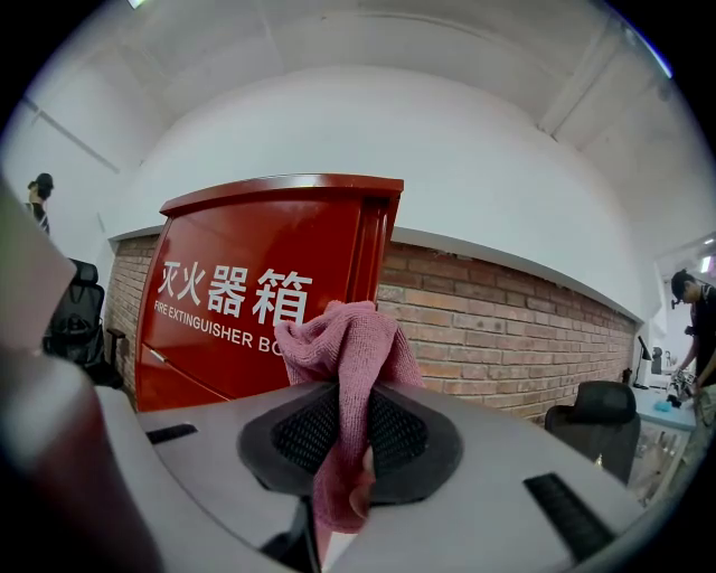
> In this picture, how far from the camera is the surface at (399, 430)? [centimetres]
7 cm.
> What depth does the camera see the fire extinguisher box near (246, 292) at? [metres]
The fire extinguisher box near (246, 292) sits about 0.13 m away.
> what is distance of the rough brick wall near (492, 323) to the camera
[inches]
Around 21 in.
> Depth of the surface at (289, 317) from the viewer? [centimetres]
Roughly 12 cm from the viewpoint.
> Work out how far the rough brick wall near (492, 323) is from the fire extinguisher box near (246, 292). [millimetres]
Just about 729 mm.
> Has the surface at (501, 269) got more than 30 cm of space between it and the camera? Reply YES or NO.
YES
